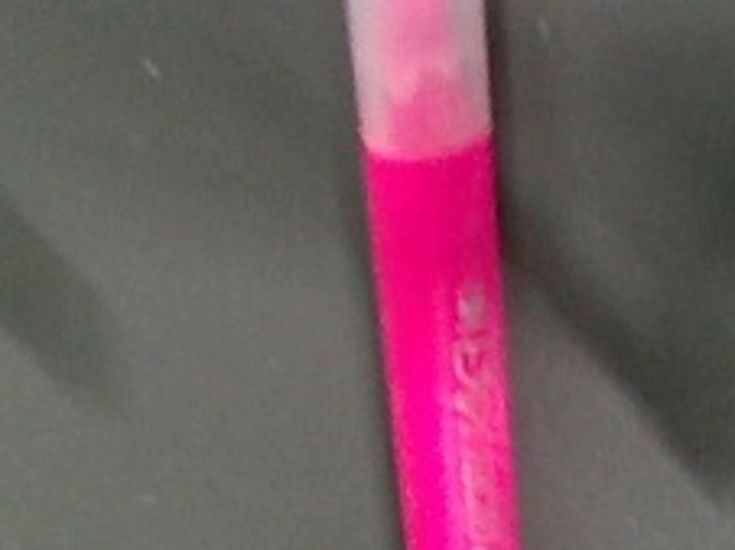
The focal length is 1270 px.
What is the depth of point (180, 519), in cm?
19.6
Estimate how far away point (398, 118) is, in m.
0.146
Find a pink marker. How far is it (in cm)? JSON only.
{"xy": [434, 359], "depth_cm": 16.0}
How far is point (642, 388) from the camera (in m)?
0.166
